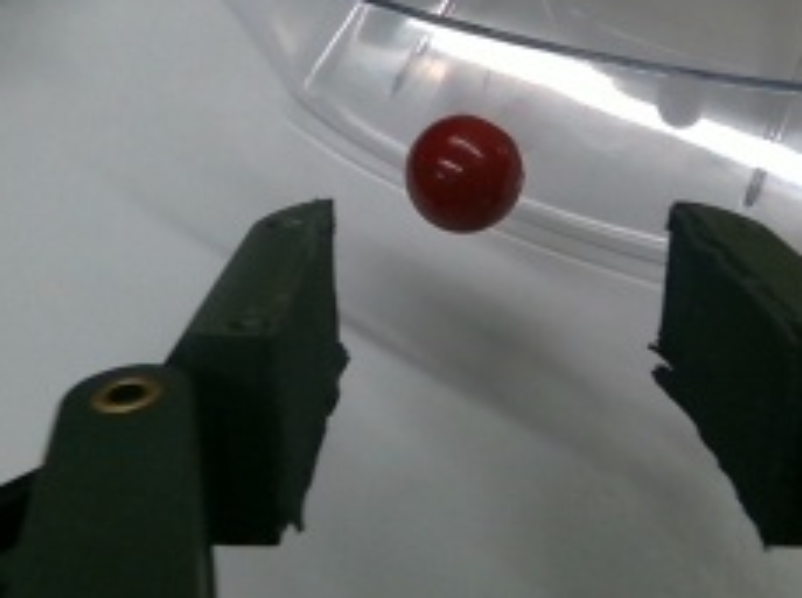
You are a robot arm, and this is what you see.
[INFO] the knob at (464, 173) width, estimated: 1.7 centimetres
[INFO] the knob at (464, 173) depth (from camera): 11.0 centimetres
